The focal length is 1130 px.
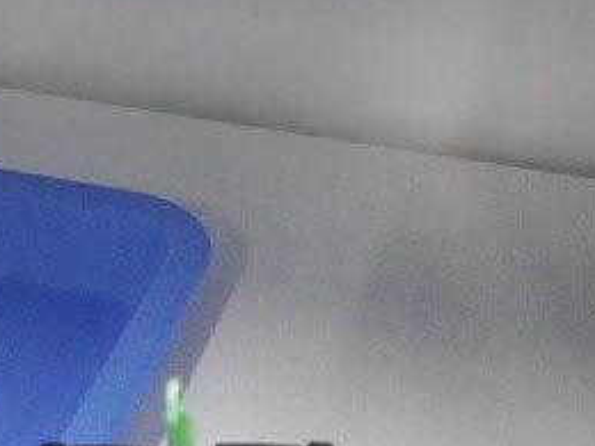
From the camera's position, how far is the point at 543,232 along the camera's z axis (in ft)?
1.451

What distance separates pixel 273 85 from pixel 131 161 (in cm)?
7.8

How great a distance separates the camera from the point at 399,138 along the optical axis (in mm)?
504

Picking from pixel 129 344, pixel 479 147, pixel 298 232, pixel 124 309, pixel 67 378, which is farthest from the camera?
pixel 479 147

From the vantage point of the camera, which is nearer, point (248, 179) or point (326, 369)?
point (326, 369)

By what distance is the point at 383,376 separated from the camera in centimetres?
35.7

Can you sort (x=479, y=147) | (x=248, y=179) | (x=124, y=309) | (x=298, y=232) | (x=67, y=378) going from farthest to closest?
(x=479, y=147) → (x=248, y=179) → (x=298, y=232) → (x=124, y=309) → (x=67, y=378)

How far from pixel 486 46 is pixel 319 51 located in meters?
0.070

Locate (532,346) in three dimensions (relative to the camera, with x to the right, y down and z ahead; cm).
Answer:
(7.5, 4.0, 37.6)

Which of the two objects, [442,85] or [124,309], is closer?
[124,309]

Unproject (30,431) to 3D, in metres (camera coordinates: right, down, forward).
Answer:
(-0.076, 0.060, 0.318)

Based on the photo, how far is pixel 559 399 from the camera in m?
0.355

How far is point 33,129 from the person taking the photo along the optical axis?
19.29 inches

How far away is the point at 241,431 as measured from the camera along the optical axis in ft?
1.079

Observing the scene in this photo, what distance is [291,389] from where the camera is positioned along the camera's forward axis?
34.6cm

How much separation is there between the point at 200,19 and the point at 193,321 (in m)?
0.177

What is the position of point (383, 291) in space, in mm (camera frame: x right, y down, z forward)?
(29, 24, 396)

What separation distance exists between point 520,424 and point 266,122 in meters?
0.218

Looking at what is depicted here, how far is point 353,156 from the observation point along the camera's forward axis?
19.15 inches

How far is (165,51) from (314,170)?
0.096 m

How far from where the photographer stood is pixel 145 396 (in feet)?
0.979

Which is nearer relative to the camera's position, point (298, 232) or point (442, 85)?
point (298, 232)

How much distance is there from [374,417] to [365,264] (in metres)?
0.084
